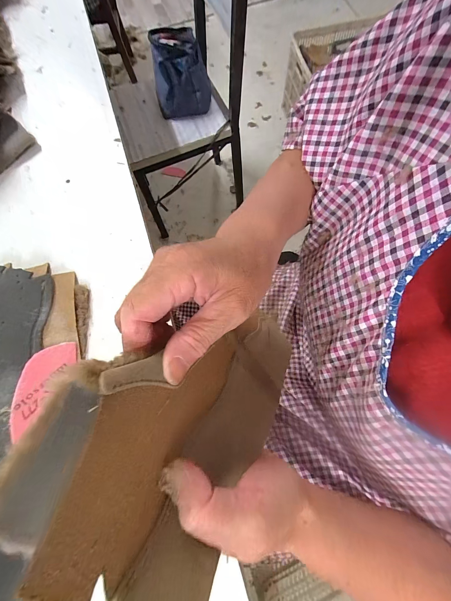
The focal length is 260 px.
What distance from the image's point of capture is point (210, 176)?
50.02 inches

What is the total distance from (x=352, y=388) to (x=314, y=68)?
1.49 metres

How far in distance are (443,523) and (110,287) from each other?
406mm

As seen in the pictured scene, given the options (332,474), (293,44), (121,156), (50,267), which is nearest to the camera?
(332,474)

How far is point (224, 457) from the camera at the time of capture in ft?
0.57

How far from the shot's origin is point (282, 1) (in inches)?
66.71

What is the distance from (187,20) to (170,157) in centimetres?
157.3

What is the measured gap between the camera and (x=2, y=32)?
560 millimetres

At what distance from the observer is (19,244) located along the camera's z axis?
15.23 inches

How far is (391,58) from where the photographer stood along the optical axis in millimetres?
191

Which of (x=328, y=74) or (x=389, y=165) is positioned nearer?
(x=389, y=165)

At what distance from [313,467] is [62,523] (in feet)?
1.06

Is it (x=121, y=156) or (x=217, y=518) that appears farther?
(x=121, y=156)

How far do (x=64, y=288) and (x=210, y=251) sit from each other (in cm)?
26.8

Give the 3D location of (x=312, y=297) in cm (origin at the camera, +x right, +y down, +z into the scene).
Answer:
(9.3, -0.3, 27.6)

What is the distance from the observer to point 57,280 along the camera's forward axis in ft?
1.12

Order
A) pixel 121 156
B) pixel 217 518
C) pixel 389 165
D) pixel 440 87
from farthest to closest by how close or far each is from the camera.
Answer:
pixel 121 156 → pixel 389 165 → pixel 440 87 → pixel 217 518

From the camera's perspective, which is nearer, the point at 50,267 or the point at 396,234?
the point at 396,234

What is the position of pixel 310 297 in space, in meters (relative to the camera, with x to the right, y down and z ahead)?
(0.092, -0.004, 0.280)

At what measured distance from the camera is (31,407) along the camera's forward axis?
0.28 metres

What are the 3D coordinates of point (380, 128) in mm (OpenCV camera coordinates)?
(115, -128, 192)

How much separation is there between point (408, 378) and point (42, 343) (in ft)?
1.23

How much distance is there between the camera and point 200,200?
1262 mm
